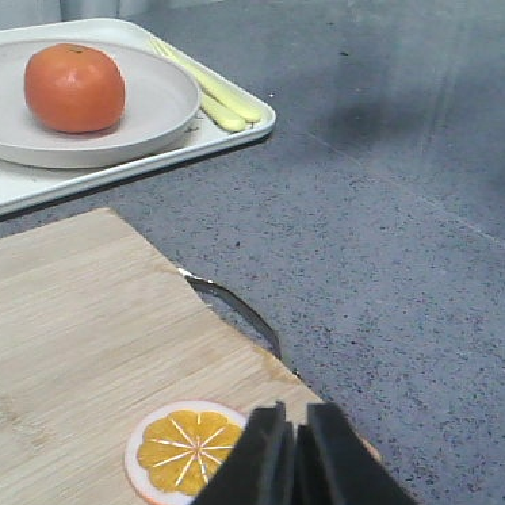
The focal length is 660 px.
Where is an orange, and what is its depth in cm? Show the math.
Pixel: (72, 81)
Edge pixels: (25, 88), (125, 88)
Span in pixels = 125 - 25 = 100 px
True span ≈ 7.0 cm
Distance = focal length * true span / span in pixels = 660 * 7.0 / 100 = 46.2 cm
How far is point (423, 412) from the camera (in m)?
0.34
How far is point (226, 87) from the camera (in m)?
0.60
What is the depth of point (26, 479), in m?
0.27
